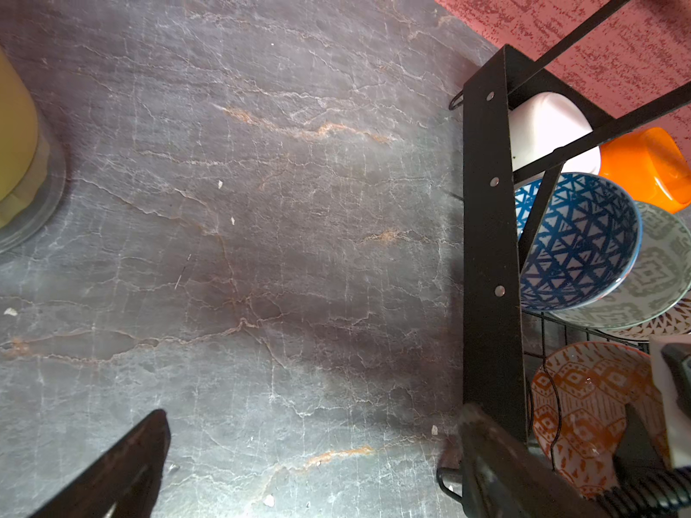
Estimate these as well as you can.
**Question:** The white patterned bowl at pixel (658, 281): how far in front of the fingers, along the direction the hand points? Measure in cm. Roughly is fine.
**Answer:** 16

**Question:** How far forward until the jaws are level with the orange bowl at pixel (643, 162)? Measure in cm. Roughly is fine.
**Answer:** 23

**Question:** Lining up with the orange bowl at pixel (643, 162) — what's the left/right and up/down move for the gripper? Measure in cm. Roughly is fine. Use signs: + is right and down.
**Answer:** (33, -4)

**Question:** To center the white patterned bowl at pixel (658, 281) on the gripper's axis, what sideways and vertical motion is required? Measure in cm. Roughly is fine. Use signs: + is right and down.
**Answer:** (31, 5)

